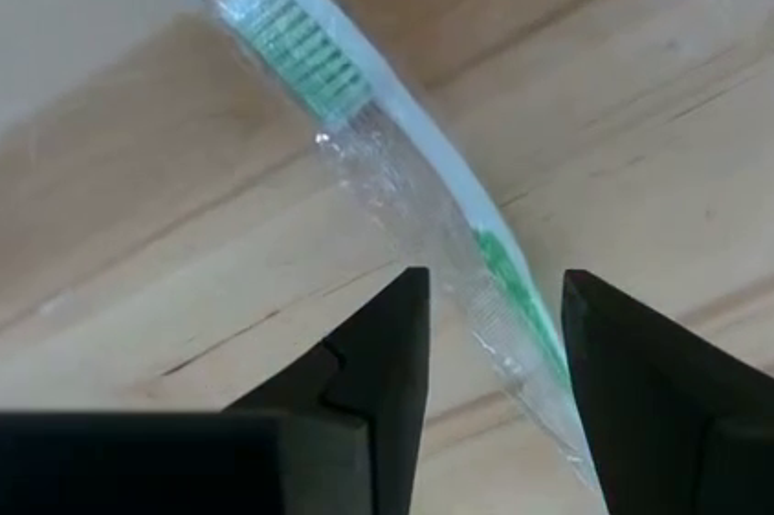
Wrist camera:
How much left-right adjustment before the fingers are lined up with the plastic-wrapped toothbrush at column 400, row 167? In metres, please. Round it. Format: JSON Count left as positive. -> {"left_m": 0.02}
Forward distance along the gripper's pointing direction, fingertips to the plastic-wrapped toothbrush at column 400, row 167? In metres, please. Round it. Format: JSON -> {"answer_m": 0.02}
